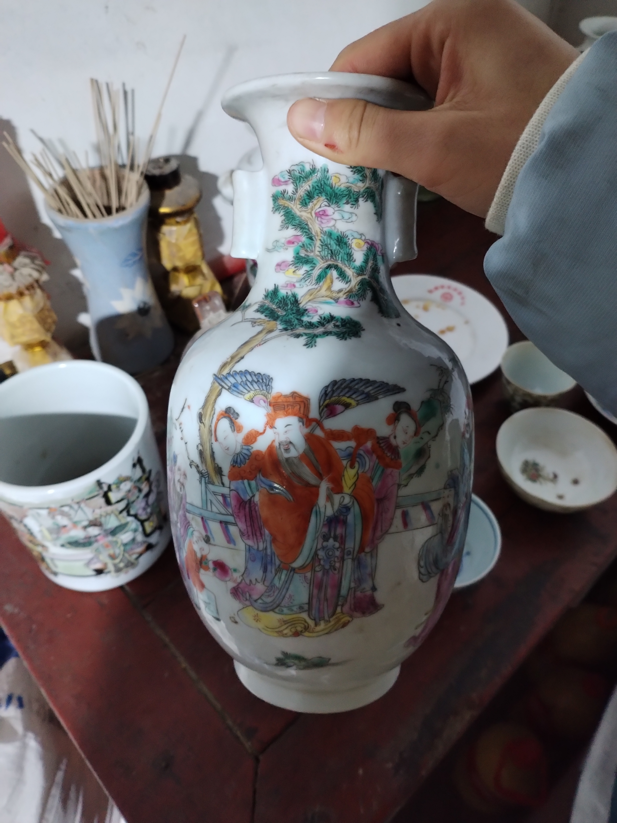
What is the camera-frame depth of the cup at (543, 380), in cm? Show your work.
Opposite edges: (503, 380), (575, 380)
Real span across the line of sight ≈ 7.8 cm
Span in pixels = 575 - 503 = 72 px
Focal length ≈ 620 px
Depth = focal length · real span / span in pixels = 620 · 7.8 / 72 = 67.2 cm
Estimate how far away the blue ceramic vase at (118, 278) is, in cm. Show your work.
Opposite edges: (101, 218), (134, 373)
Real span across the line of sight ≈ 16.8 cm
Span in pixels = √((134 - 101)² + (373 - 218)²) = 158 px
Depth = focal length · real span / span in pixels = 620 · 16.8 / 158 = 65.9 cm
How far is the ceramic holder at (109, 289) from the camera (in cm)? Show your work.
Opposite edges: (101, 217), (136, 372)
Real span across the line of sight ≈ 16.8 cm
Span in pixels = √((136 - 101)² + (372 - 217)²) = 159 px
Depth = focal length · real span / span in pixels = 620 · 16.8 / 159 = 65.5 cm
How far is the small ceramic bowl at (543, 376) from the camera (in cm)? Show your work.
Opposite edges: (502, 381), (576, 381)
Real span across the line of sight ≈ 7.9 cm
Span in pixels = 576 - 502 = 74 px
Depth = focal length · real span / span in pixels = 620 · 7.9 / 74 = 66.2 cm
